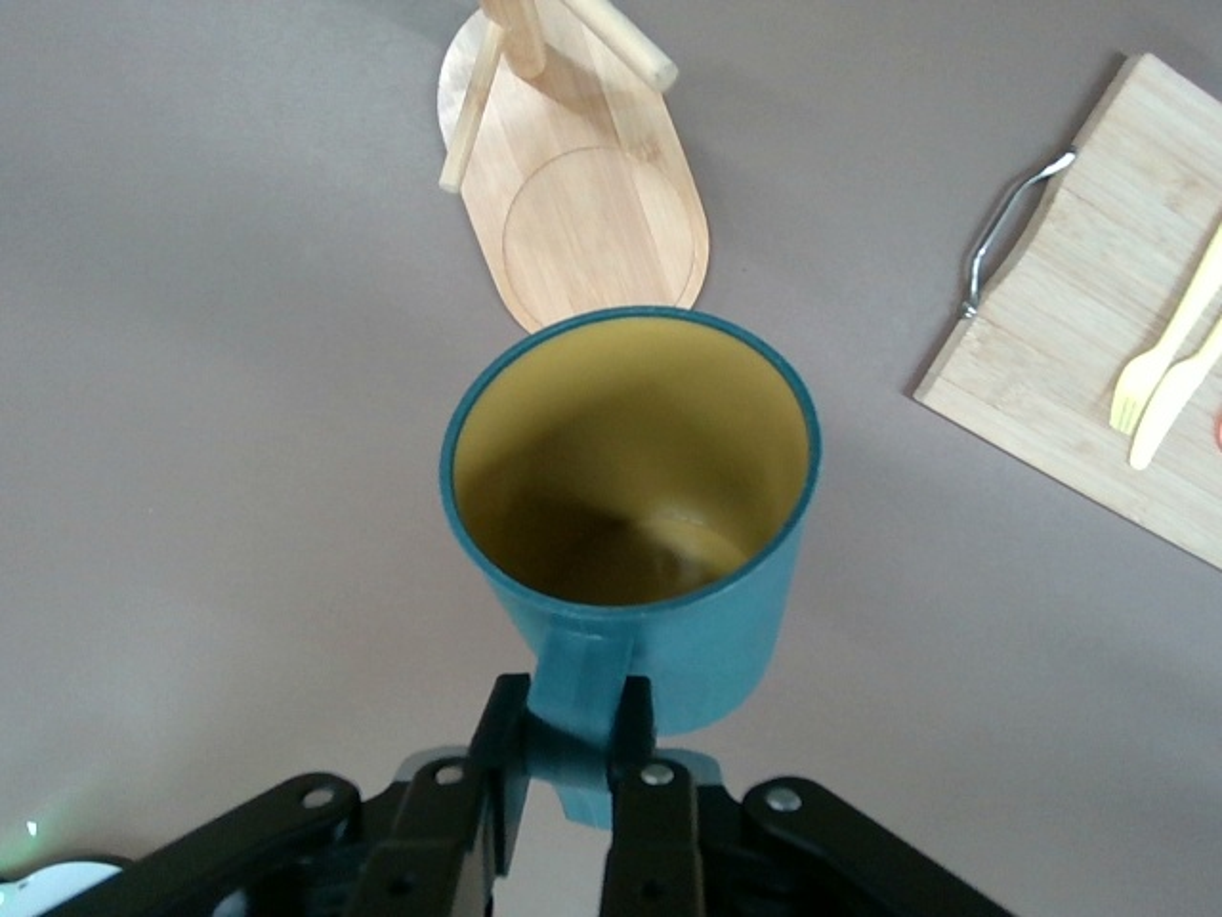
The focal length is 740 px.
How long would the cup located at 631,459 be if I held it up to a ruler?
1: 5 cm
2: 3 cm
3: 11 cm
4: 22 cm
3
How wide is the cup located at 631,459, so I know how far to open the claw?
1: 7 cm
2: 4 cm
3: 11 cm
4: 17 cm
1
